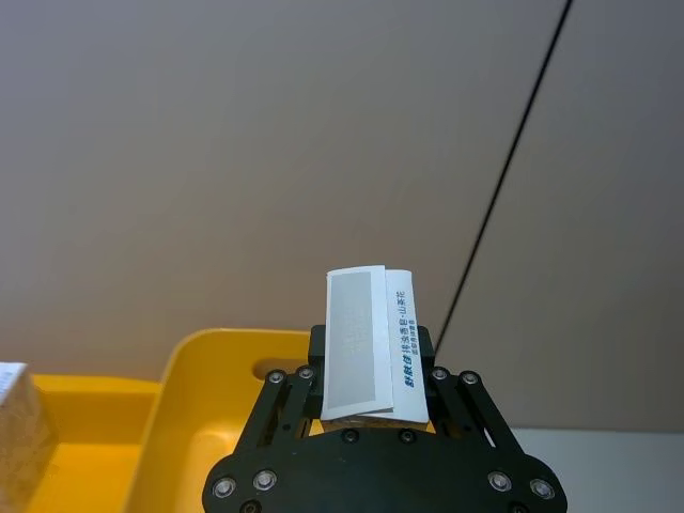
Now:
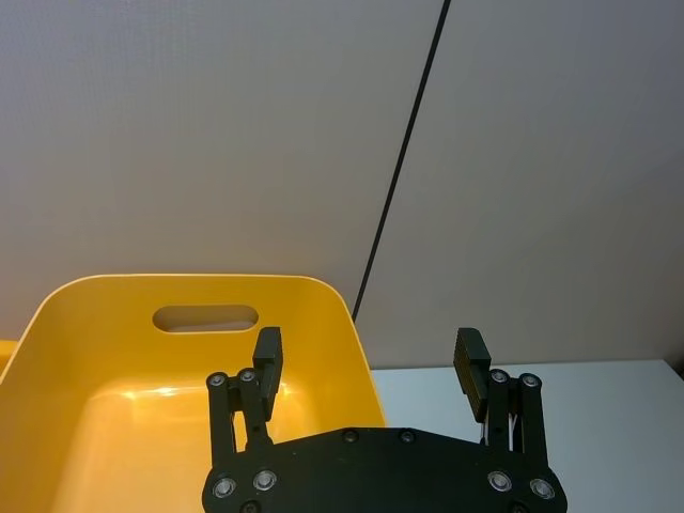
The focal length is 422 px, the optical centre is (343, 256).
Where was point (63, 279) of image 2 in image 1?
[186, 331]
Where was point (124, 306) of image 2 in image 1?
[232, 356]
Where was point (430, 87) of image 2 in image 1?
[505, 183]
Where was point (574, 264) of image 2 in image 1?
[637, 334]
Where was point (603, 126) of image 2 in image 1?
[660, 213]
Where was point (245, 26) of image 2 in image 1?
[360, 140]
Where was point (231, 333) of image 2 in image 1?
hidden
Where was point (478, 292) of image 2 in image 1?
[542, 357]
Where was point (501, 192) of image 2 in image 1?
[566, 268]
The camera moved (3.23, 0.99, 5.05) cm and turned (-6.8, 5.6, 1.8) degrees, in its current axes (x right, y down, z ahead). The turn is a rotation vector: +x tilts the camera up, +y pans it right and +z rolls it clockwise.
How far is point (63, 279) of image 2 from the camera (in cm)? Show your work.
Same point in image 1: (186, 331)
Lens distortion: small
With the camera's turn undone = (186, 331) rotated by (6.8, -5.6, -1.8) degrees = (142, 288)
Disparity in x = 142 − 63 = 79 px
Pixels from centre = 142 − 343 = -201 px
Depth = (focal length × move right − pixels from centre × move ahead) / disparity = (422 × 3.23 − (-201) × 5.05) / 79 = (1363.06 − (-1015.05)) / 79 = 2378.11 / 79 = 30.1 cm
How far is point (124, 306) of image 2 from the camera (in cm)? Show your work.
Same point in image 1: (232, 356)
Lens distortion: small
With the camera's turn undone = (232, 356) rotated by (6.8, -5.6, -1.8) degrees = (192, 311)
Disparity in x = 192 − 124 = 68 px
Pixels from centre = 192 − 343 = -151 px
Depth = (focal length × move right − pixels from centre × move ahead) / disparity = (422 × 3.23 − (-151) × 5.05) / 68 = (1363.06 − (-762.55)) / 68 = 2125.61 / 68 = 31.3 cm
